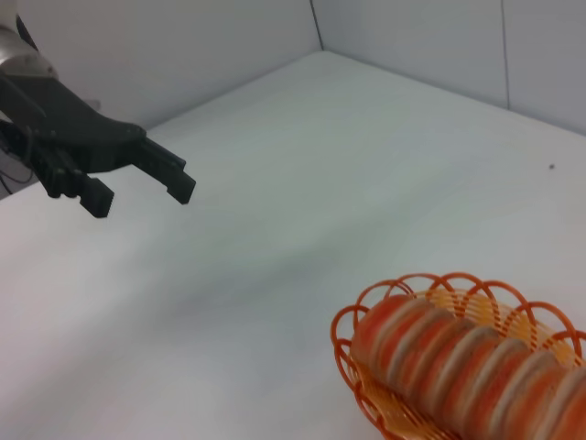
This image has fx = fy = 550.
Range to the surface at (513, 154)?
about 53.0cm
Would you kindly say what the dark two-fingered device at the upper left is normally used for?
It is a gripper, normally used for grasping and holding objects.
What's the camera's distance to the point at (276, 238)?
about 53.2cm
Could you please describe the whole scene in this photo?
A woven basket with a looped rim sits on a plain white surface at the lower right, holding a long, orange-and-white striped item that looks like a loaf or sliced food. A dark robotic gripper reaches in from the upper left. Pale walls or panels stand behind the surface.
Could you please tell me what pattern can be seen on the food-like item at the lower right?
It has alternating orange and whitish bands running across it.
